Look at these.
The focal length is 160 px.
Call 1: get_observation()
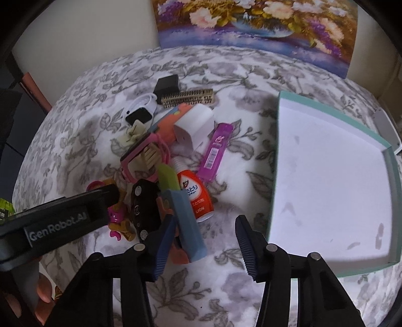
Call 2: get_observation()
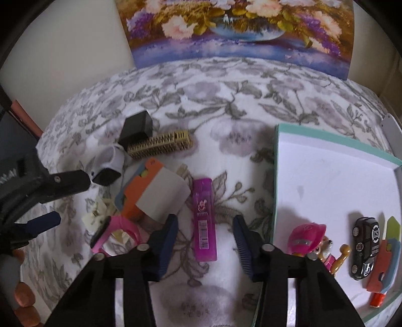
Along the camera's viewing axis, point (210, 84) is 220 mm out.
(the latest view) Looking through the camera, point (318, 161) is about 142 mm away.
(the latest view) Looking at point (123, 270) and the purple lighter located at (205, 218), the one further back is the purple lighter located at (205, 218).
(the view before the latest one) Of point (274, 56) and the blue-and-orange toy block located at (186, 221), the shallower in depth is the blue-and-orange toy block located at (186, 221).
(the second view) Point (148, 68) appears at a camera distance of 315 mm.
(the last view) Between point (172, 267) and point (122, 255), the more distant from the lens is point (172, 267).
